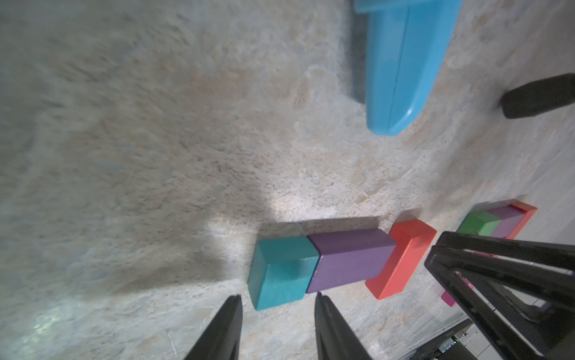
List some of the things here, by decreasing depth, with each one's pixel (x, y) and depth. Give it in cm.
1. red block: [412, 238], 13.0 cm
2. purple block: [346, 257], 10.8 cm
3. teal block: [282, 270], 9.3 cm
4. blue plastic object: [408, 41], 5.5 cm

